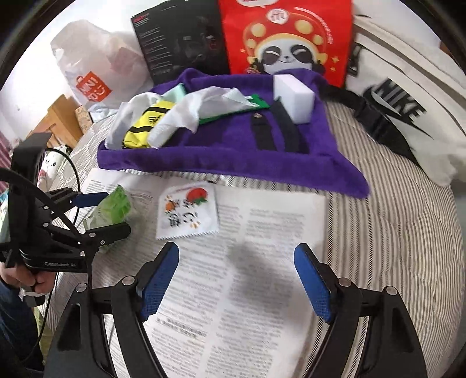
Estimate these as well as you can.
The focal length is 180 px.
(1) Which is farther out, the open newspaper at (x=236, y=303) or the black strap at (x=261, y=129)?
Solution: The farther one is the black strap.
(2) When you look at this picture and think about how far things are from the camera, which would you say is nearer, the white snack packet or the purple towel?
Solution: It looks like the white snack packet is nearer.
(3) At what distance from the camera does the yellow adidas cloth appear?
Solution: It's roughly 8.3 in from the lens.
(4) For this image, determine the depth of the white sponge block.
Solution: About 7.7 in.
